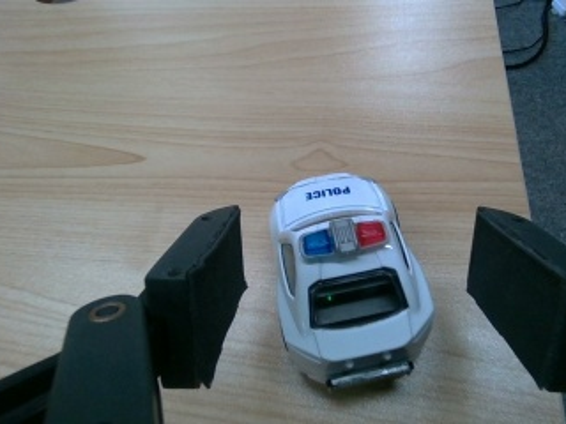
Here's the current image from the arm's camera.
Prompt: Tell me how far into the scene the car sits, measured from the camera. No need to be exact.
Response: approximately 94 mm

Prompt: I need the length of the car. No need to be exact.
Response: approximately 65 mm

Prompt: Set the gripper width for the car: how wide is it? No need to be exact.
Response: approximately 39 mm

